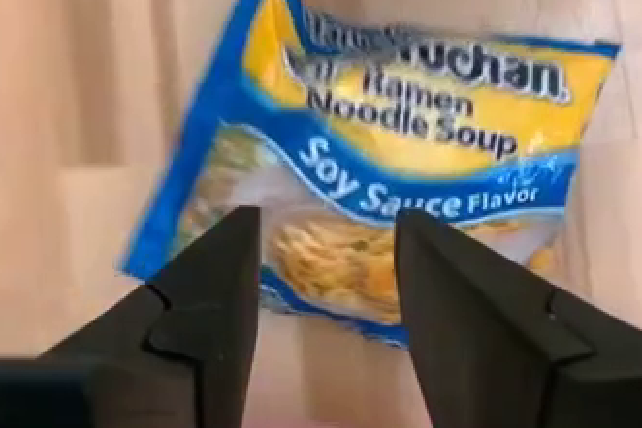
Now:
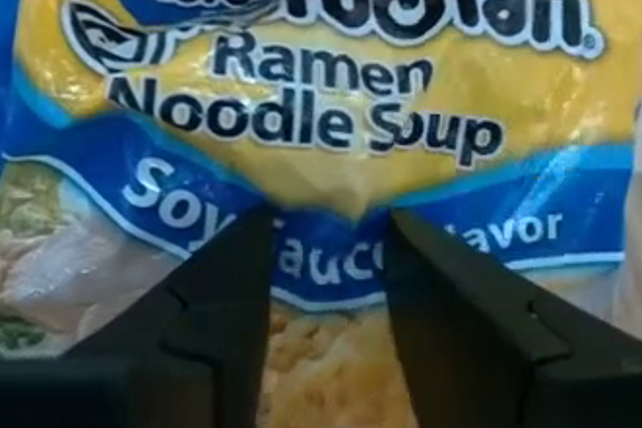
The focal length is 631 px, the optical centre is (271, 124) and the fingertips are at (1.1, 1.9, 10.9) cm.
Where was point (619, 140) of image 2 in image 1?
[572, 148]
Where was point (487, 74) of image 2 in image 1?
[504, 108]
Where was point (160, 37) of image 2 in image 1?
[329, 67]
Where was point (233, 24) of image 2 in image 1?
[370, 63]
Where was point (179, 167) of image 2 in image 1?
[332, 143]
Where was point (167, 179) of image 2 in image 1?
[323, 150]
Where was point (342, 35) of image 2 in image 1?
[428, 77]
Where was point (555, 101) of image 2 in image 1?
[540, 126]
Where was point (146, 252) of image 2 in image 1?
[306, 192]
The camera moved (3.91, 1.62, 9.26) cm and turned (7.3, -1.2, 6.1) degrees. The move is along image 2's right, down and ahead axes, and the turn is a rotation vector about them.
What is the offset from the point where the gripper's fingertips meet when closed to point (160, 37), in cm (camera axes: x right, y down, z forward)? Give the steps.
Match in image 1: (329, 67)
Lens distortion: small
With the camera's turn undone = (329, 67) rotated by (-7.3, 1.2, -6.1) degrees = (340, 141)
Disparity in x = 340 − 160 = 180 px
Pixels from centre = 340 − 271 = 69 px
Depth = (focal length × move right − pixels from centre × move ahead) / disparity = (631 × 3.91 − 69 × 9.26) / 180 = (2467.21 − 638.94) / 180 = 1828.27 / 180 = 10.2 cm
Right of the camera = (x − centre x) × depth / focal length = (160 − 271) × 10.2 / 631 = -1.8 cm
Down from the camera = (y − centre y) × depth / focal length = (37 − 124) × 10.2 / 631 = -1.4 cm
Offset = (right, down, depth) − fingertips = (-1.8, -1.4, 10.2) − (1.1, 1.9, 10.9) = (-2.9, -3.3, -0.7) cm
Between the fingers? no
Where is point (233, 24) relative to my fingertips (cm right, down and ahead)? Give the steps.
Match in image 1: (370, 63)
Lens distortion: small
With the camera's turn undone = (370, 63) rotated by (-7.3, 1.2, -6.1) degrees = (380, 133)
Disparity in x = 380 − 233 = 147 px
Pixels from centre = 380 − 271 = 109 px
Depth = (focal length × move right − pixels from centre × move ahead) / disparity = (631 × 3.91 − 109 × 9.26) / 147 = (2467.21 − 1009.34) / 147 = 1457.87 / 147 = 9.9 cm
Right of the camera = (x − centre x) × depth / focal length = (233 − 271) × 9.9 / 631 = -0.6 cm
Down from the camera = (y − centre y) × depth / focal length = (24 − 124) × 9.9 / 631 = -1.6 cm
Offset = (right, down, depth) − fingertips = (-0.6, -1.6, 9.9) − (1.1, 1.9, 10.9) = (-1.7, -3.5, -1.0) cm
Between the fingers? no
